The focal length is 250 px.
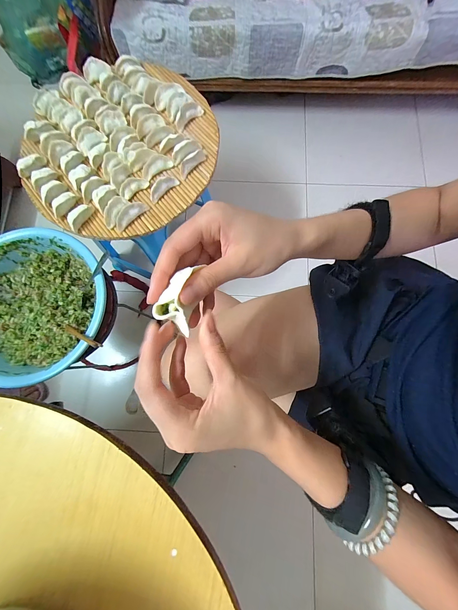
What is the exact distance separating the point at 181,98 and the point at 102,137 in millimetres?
196

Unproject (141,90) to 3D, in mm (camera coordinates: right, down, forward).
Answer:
(-198, -485, 561)

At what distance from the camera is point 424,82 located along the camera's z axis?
34.55 inches

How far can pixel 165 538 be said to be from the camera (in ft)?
1.061

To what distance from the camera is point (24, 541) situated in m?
0.319

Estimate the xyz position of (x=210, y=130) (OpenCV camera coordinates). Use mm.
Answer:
(-42, -396, 562)

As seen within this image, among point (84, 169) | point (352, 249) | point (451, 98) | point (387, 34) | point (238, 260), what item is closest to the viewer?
point (238, 260)

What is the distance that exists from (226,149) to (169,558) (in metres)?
1.306

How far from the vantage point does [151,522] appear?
325 mm

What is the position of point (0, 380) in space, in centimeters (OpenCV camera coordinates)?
(-44.6, 14.7, 48.4)

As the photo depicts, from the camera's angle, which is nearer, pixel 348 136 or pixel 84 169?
pixel 84 169

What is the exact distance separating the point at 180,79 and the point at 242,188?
18.36 inches

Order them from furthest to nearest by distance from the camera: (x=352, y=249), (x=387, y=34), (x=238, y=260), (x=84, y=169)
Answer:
(x=387, y=34)
(x=84, y=169)
(x=352, y=249)
(x=238, y=260)

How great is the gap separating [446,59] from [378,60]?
0.707 feet

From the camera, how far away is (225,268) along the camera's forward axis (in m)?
0.204

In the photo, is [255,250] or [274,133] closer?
[255,250]

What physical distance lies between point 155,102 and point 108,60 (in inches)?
23.64

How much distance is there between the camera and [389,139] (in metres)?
1.077

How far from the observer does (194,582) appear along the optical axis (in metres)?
0.315

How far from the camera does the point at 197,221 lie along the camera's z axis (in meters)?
0.197

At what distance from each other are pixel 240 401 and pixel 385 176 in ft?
4.784

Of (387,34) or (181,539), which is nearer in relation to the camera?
(181,539)

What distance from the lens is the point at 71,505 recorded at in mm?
331
